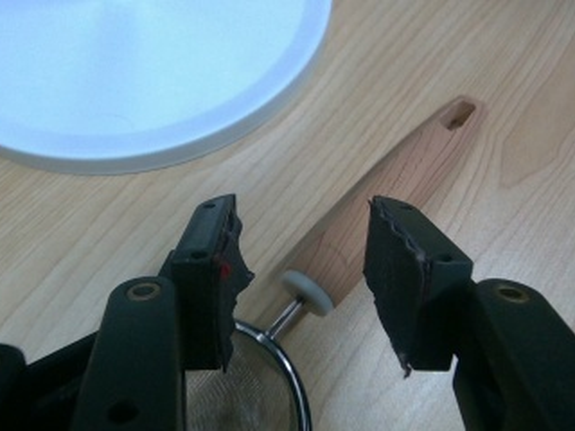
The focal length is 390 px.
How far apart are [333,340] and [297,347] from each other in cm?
1.4

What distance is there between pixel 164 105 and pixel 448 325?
5.59 inches

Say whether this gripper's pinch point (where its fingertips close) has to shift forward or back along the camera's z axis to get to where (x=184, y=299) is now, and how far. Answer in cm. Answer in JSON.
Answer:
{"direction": "back", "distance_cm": 3.7}

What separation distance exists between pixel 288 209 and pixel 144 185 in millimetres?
62

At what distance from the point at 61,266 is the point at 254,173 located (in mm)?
86

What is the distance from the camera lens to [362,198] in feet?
0.49

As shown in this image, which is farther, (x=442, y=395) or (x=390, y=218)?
(x=442, y=395)

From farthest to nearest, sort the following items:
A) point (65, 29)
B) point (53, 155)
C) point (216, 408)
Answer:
1. point (65, 29)
2. point (53, 155)
3. point (216, 408)

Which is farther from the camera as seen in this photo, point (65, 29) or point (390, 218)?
point (65, 29)

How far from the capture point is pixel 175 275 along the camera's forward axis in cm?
7.6

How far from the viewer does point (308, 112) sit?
0.598 ft

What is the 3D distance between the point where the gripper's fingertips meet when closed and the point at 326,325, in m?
0.05

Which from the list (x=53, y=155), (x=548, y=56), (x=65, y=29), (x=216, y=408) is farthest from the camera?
(x=548, y=56)

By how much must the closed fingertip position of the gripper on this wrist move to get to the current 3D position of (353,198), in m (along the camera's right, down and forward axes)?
(0.021, -0.014, 0.038)

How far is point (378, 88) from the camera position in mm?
190

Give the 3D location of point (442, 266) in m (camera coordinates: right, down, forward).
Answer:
(0.029, 0.010, 0.074)

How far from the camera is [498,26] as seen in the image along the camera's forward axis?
0.695ft

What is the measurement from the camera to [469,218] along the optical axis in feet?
0.55

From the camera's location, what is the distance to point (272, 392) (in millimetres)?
135

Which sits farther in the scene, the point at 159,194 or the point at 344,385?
the point at 159,194

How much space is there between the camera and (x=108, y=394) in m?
0.05

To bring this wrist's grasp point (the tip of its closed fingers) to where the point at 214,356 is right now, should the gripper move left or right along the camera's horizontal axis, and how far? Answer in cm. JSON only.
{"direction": "left", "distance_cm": 1.9}

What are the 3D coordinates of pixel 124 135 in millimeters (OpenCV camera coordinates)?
(-68, -33, 160)

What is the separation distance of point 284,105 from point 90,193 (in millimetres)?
94

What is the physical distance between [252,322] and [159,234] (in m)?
0.05

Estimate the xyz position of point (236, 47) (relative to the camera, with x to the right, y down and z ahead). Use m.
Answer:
(-0.024, -0.079, 0.181)

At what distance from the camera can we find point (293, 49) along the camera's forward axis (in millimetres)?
182
